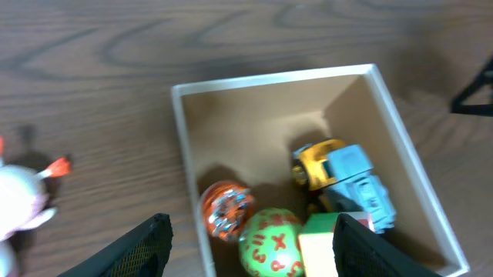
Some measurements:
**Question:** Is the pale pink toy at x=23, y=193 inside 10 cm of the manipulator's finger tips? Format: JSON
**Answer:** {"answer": false}

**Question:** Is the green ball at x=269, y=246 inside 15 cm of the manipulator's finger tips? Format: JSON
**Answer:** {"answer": true}

